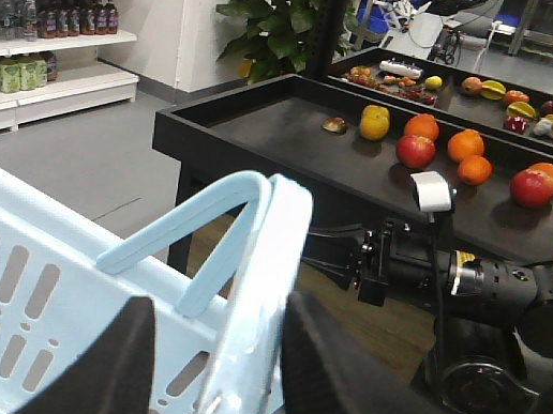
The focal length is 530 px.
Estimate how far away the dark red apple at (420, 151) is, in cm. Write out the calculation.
True span ≈ 9.3 cm
Edge pixels: (397, 151), (435, 151)
Span in pixels = 435 - 397 = 38 px
Depth = focal length * true span / span in pixels = 530 * 9.3 / 38 = 129.7 cm
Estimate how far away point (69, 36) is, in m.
2.956
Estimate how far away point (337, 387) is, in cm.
7.9
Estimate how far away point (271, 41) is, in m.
3.076
